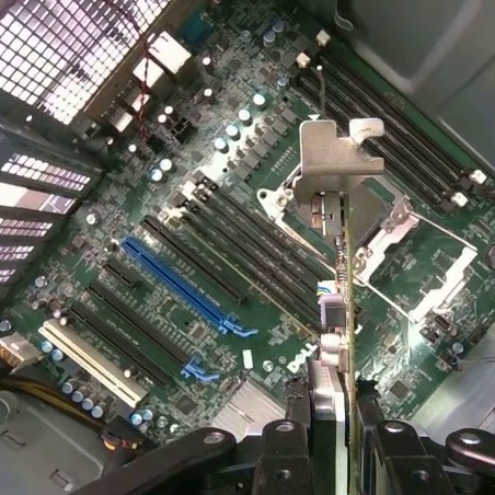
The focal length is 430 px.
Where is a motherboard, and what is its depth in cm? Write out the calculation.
Pixel: (168, 309)
Edges: (109, 144), (430, 394)
Size in the image = √((430 - 109)² + (394 - 144)²) = 407 px
Actual size ≈ 29.5 cm
Distance = focal length · actual size / size in the image = 430 · 29.5 / 407 = 31.2 cm
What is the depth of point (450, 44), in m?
0.23
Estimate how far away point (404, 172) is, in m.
0.31
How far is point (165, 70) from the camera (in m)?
0.28
